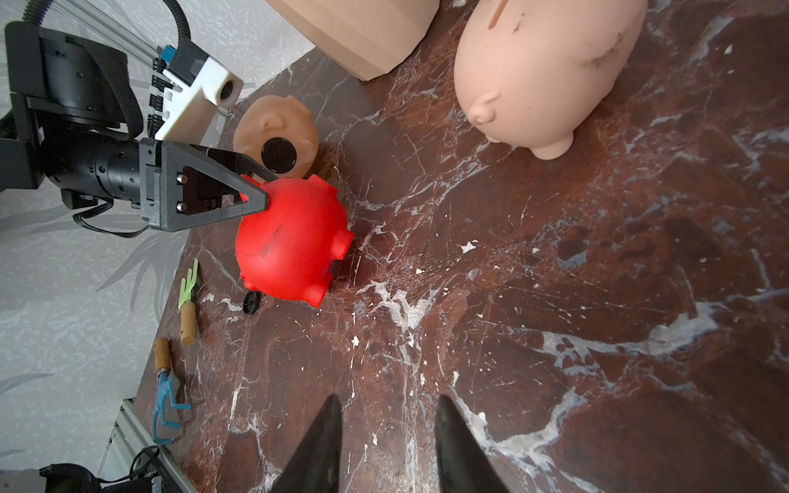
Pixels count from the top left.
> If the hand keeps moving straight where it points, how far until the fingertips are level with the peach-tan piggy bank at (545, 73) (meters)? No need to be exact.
Approximately 0.12 meters
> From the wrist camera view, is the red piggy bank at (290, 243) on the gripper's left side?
Yes
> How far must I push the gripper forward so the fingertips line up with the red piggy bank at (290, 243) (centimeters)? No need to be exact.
Approximately 16 centimeters
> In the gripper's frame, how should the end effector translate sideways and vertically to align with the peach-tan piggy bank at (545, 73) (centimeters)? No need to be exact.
Right: 9 centimeters, up: 10 centimeters
